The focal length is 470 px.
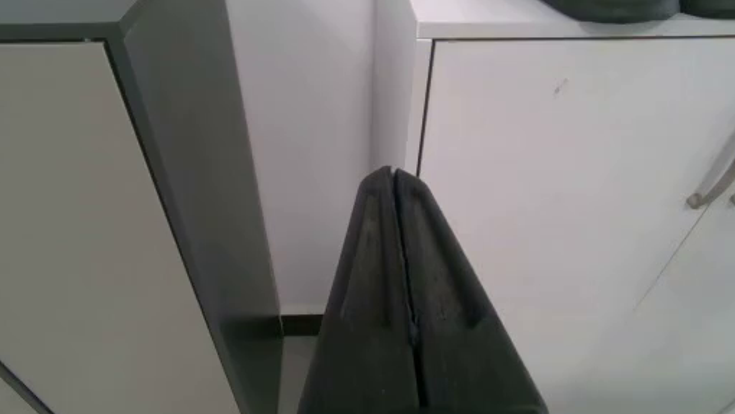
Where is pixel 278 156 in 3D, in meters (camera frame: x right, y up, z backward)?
(-0.117, 0.065, -0.611)

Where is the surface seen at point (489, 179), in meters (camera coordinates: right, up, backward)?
(0.081, 0.018, -0.319)

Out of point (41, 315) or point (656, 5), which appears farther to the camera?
point (41, 315)

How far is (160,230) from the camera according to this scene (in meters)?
0.33

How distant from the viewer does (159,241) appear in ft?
1.11

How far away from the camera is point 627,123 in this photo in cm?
29.4

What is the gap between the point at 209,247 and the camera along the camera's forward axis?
1.322ft

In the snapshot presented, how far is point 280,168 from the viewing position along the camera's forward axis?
624 mm

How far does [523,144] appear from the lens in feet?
0.99

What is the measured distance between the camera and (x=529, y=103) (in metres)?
0.28

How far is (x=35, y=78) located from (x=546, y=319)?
435 millimetres

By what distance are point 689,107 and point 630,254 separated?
5.45 inches

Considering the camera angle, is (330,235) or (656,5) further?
(330,235)

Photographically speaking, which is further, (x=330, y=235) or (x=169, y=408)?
(x=330, y=235)

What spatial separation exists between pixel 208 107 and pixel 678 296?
0.45 meters

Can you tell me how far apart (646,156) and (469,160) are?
119 mm

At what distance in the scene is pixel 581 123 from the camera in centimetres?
29.2

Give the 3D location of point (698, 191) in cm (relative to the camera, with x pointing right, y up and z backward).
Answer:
(23.5, 1.1, -34.0)

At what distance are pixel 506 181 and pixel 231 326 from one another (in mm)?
315

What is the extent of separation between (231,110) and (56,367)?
12.36 inches

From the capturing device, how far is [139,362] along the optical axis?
0.46 meters

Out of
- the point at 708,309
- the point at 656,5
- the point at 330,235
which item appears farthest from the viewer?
the point at 330,235

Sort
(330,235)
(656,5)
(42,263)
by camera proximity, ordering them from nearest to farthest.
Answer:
1. (656,5)
2. (42,263)
3. (330,235)
